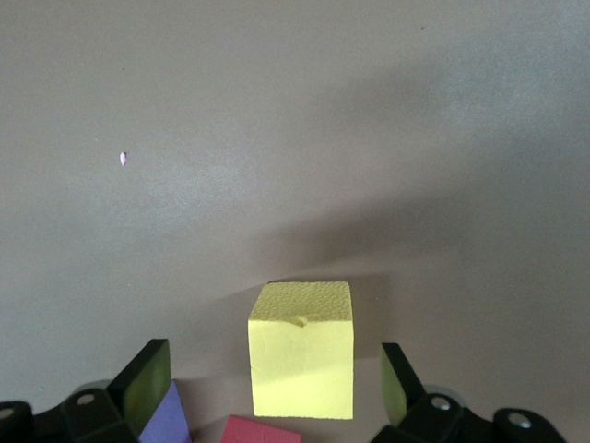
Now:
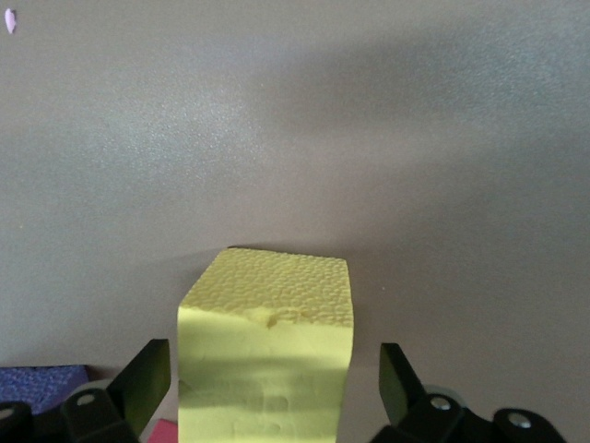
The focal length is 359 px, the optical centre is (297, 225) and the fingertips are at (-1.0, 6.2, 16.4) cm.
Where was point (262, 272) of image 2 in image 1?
[293, 296]
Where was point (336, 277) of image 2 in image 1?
[342, 293]
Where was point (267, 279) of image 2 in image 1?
[298, 299]
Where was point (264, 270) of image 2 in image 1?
[294, 294]
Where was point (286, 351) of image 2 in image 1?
[314, 342]
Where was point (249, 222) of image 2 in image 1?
[280, 264]
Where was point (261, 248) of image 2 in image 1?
[290, 281]
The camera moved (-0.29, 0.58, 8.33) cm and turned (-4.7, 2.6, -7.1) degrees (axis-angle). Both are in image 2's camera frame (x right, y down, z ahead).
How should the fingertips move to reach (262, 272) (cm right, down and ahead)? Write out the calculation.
In image 1: (293, 296)
Lens distortion: small
Without the rotation = (293, 296) rotated by (4.7, -2.6, 7.1) degrees = (270, 264)
Shift in x = 270 - 262 = 8 px, too small to triangulate
Estimated depth ~ 15.0 cm
Right of the camera = (x - centre x) * depth / focal length = (262 - 297) * 15.0 / 359 = -1.5 cm
Down from the camera = (y - centre y) * depth / focal length = (272 - 225) * 15.0 / 359 = 2.0 cm
From the fingertips = (right, down, depth) - fingertips = (-1.5, 2.0, 15.0) - (-1.0, 6.2, 16.4) = (-0.5, -4.2, -1.4) cm
Between the fingers? no
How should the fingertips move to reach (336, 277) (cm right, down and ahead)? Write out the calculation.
In image 1: (342, 293)
Lens distortion: small
Without the rotation = (342, 293) rotated by (4.7, -2.6, 7.1) degrees = (318, 267)
Shift in x = 318 - 336 = -18 px
Pixels from centre = 318 - 297 = 21 px
Depth = (focal length * move right - pixels from centre * move ahead) / shift = (359 * (-0.29) - 21 * 8.33) / (-18) = (-104.11 - 174.93) / (-18) = -279.04 / (-18) = 15.5 cm
Right of the camera = (x - centre x) * depth / focal length = (336 - 297) * 15.5 / 359 = 1.7 cm
Down from the camera = (y - centre y) * depth / focal length = (277 - 225) * 15.5 / 359 = 2.2 cm
From the fingertips = (right, down, depth) - fingertips = (1.7, 2.2, 15.5) - (-1.0, 6.2, 16.4) = (2.7, -4.0, -0.9) cm
Between the fingers? no
